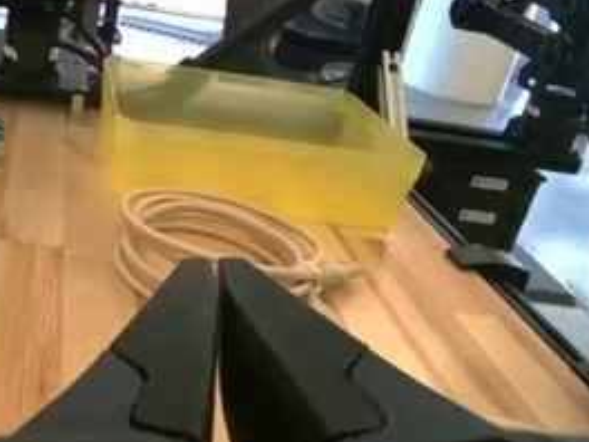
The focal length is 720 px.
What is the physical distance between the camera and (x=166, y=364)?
2.79 inches

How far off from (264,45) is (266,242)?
283 millimetres

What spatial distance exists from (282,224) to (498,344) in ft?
0.558

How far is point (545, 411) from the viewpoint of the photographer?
45.1 centimetres

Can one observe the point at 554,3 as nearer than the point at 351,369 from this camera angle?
No

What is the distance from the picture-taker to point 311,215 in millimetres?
601

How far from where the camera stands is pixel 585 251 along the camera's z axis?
10.482 feet

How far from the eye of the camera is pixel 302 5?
0.736 meters

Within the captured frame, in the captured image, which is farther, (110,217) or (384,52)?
(384,52)

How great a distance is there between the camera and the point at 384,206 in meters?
0.613

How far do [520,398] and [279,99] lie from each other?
0.390m

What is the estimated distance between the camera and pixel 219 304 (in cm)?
9.1

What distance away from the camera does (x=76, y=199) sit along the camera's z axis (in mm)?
528

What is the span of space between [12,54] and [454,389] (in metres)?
0.514

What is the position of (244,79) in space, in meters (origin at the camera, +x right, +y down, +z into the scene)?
(-0.051, -0.143, 0.725)

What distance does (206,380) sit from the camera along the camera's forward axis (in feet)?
0.230

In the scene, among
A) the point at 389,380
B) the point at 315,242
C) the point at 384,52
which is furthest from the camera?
the point at 384,52

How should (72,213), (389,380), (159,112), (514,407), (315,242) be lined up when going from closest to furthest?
(389,380) → (514,407) → (72,213) → (315,242) → (159,112)

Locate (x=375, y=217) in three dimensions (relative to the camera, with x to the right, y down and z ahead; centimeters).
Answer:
(6.3, -0.4, 61.8)

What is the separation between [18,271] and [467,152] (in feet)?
1.926

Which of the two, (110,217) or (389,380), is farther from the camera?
(110,217)

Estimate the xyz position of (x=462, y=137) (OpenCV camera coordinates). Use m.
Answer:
(0.191, -0.099, 0.891)
